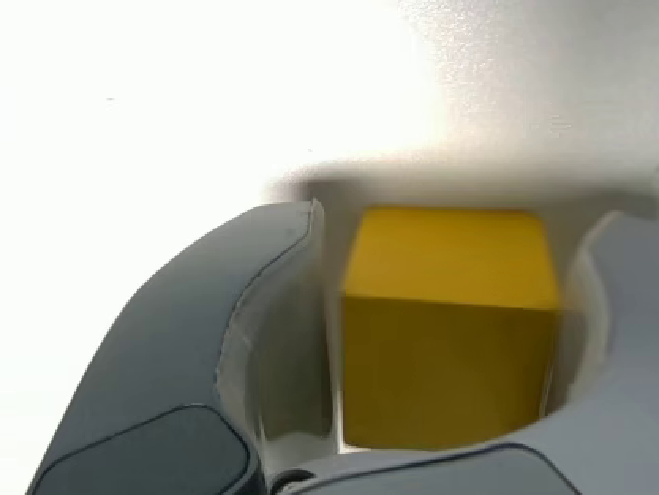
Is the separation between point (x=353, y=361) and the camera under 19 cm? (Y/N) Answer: Y
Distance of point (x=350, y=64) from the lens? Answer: Depth: 13.4 cm.
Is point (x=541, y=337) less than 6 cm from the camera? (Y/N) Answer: N
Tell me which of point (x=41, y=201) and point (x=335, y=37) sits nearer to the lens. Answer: Point (x=335, y=37), by the look of it.
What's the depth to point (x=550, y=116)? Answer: That's 13.2 cm.
